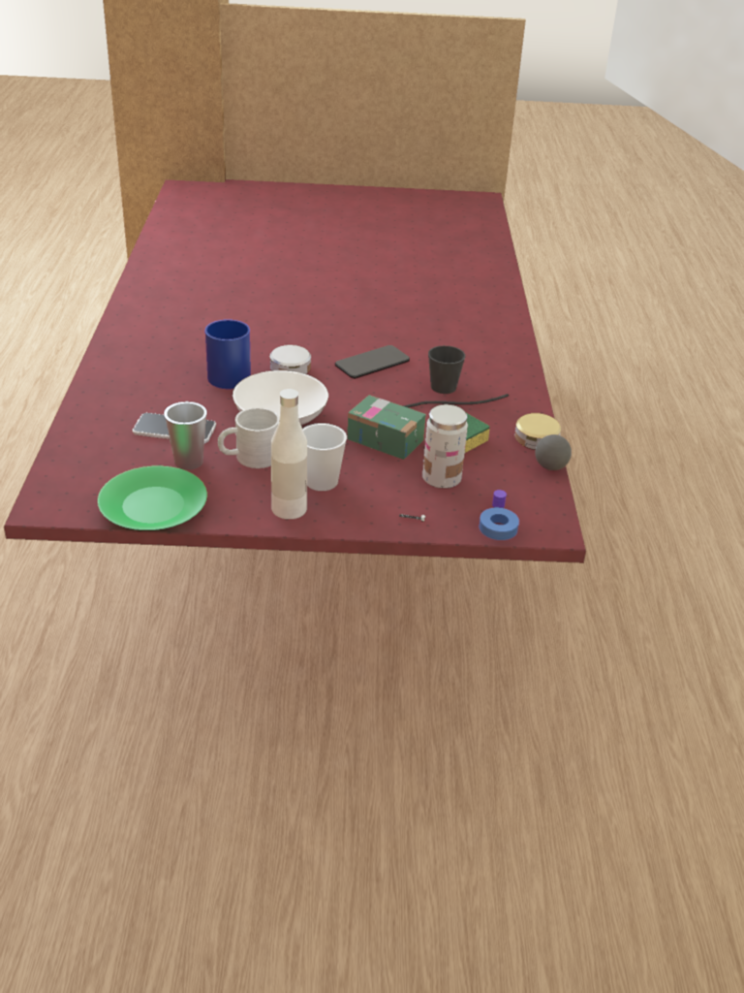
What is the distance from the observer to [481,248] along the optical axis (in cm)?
281.0

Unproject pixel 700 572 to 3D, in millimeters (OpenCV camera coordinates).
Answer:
(836, 193, 2734)

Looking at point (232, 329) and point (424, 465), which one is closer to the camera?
point (424, 465)

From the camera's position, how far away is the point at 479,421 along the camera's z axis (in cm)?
206.2

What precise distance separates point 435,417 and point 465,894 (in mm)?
869

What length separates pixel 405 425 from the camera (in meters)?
1.988

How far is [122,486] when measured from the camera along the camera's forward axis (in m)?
1.876

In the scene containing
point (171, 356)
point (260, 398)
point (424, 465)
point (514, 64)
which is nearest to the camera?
point (424, 465)

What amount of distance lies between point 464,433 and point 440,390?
338 mm

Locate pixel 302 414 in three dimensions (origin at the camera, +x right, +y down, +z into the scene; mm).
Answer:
(-136, -160, 2107)

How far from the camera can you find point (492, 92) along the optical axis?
9.773ft

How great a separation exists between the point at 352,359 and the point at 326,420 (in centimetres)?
23.8

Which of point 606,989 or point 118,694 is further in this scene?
point 118,694

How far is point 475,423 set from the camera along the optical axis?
205.6cm

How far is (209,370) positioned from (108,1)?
4.214ft

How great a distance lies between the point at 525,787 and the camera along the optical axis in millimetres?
2160

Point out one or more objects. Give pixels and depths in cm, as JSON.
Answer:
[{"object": "can", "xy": [535, 429], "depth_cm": 204.6}, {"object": "bottle", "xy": [289, 461], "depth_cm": 177.2}]

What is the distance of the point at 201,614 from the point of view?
2526 millimetres
